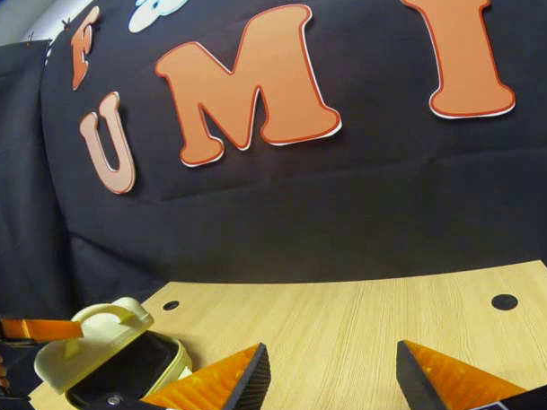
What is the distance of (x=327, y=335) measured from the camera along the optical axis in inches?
19.02

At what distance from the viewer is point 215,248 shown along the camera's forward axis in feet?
2.383

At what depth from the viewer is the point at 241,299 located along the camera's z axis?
0.696 m

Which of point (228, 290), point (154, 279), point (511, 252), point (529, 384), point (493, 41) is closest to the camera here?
point (529, 384)

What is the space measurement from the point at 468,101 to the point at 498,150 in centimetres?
11.4

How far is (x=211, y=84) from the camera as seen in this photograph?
526 millimetres

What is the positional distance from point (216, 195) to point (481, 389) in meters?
0.619

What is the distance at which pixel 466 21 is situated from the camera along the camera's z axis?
310 millimetres

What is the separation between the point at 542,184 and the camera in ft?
1.206

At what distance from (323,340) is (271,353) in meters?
0.103

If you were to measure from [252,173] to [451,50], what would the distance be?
459 mm

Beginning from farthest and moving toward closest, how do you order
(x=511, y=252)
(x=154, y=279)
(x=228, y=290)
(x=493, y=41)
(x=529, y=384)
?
(x=154, y=279) > (x=228, y=290) > (x=511, y=252) > (x=493, y=41) > (x=529, y=384)

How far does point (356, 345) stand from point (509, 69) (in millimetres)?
622

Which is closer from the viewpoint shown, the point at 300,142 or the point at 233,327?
the point at 300,142

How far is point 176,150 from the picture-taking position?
62.8cm

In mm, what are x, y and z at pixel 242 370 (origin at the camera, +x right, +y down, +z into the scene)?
(-19, 88, 116)

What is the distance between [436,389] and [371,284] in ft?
1.833

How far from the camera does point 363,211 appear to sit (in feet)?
1.761

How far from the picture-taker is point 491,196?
1.391ft

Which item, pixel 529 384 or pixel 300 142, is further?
pixel 300 142

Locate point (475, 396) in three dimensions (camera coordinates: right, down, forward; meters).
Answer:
(0.071, 0.082, 0.064)

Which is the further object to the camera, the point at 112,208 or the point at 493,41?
the point at 112,208

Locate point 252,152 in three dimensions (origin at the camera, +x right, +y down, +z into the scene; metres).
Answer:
(-0.043, -0.116, 0.560)
